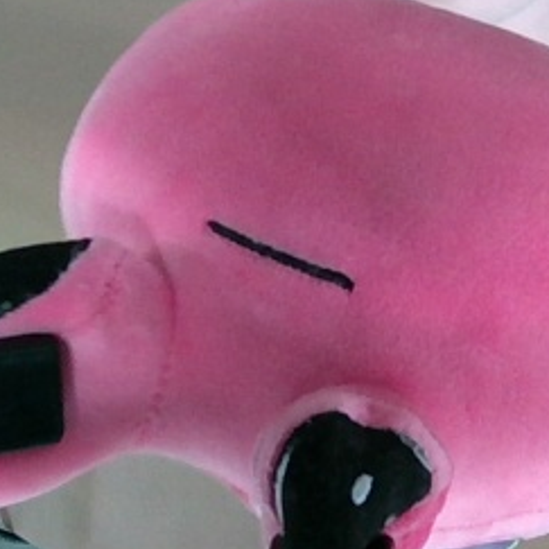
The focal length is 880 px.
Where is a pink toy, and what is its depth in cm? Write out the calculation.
Location: (396, 281)
Opposite edges: (85, 113), (507, 538)
Size in the image = √((507 − 85)² + (538 − 113)²) = 599 px
Physical size ≈ 13.7 cm
Depth = focal length × physical size ÷ size in the image = 880 × 13.7 ÷ 599 = 20.1 cm
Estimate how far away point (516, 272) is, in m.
0.199
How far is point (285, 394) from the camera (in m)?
0.189
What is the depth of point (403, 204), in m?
0.197
